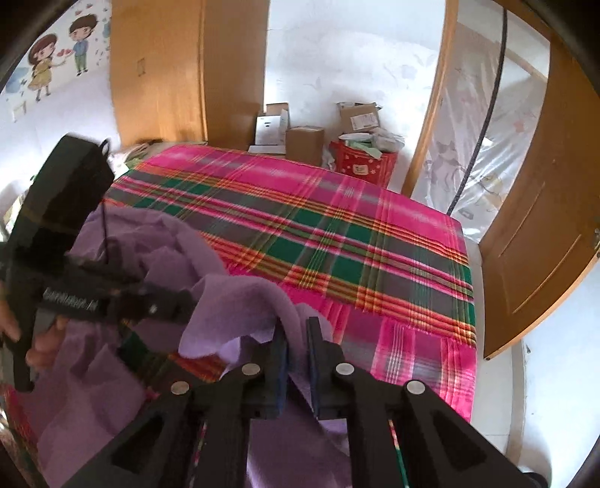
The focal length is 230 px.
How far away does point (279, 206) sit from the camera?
35.8 cm

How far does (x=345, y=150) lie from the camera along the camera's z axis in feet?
3.330

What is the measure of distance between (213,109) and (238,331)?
109.1cm

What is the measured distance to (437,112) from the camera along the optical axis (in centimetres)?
86.3

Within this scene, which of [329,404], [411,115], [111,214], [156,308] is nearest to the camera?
[329,404]

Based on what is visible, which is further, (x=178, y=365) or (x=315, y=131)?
(x=315, y=131)

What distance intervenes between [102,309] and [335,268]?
0.245 m

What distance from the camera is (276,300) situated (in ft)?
0.380

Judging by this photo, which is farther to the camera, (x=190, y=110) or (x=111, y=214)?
(x=190, y=110)

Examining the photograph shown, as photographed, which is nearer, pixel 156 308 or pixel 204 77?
pixel 156 308

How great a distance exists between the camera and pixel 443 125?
42.28 inches

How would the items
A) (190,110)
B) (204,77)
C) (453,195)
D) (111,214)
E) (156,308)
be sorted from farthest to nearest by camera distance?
(453,195) → (190,110) → (204,77) → (111,214) → (156,308)

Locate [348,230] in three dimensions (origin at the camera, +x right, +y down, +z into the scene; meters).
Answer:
(0.075, -0.048, 0.332)

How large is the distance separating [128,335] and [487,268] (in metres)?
1.834

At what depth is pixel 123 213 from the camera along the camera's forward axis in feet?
0.977

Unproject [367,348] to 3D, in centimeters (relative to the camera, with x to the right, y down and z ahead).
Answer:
(7.0, 8.5, 21.2)

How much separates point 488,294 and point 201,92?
191.1 centimetres

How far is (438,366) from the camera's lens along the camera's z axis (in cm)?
19.6

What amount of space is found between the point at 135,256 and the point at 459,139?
1.736m

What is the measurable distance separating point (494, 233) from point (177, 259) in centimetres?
192.4

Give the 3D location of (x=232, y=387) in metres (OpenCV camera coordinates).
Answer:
(-0.022, 0.041, 0.067)

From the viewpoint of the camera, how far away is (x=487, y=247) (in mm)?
1307

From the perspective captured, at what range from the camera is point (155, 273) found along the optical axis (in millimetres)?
198
